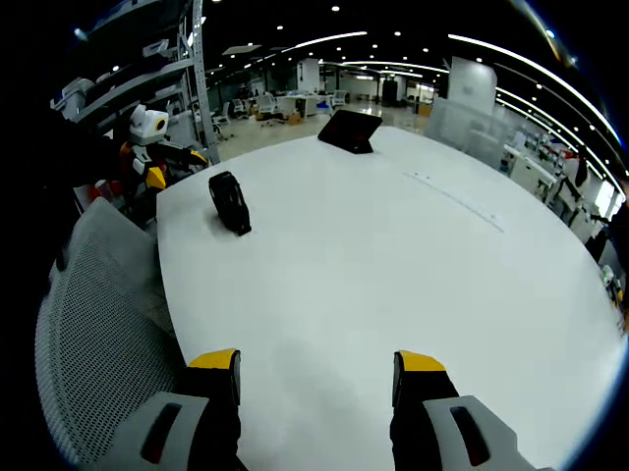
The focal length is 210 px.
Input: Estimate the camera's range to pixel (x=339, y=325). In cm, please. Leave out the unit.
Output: 21.0
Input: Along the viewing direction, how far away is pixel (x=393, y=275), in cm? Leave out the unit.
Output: 25.3
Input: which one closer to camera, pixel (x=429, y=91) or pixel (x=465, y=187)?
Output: pixel (x=465, y=187)
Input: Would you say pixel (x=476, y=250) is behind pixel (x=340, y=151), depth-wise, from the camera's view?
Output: no
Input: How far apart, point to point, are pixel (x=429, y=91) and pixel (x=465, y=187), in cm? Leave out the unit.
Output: 571.8
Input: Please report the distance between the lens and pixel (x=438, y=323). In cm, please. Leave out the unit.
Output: 20.2
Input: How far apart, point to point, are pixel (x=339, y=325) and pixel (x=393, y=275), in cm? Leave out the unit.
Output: 9.8
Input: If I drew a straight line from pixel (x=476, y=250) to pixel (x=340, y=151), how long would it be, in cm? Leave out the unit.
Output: 44.9
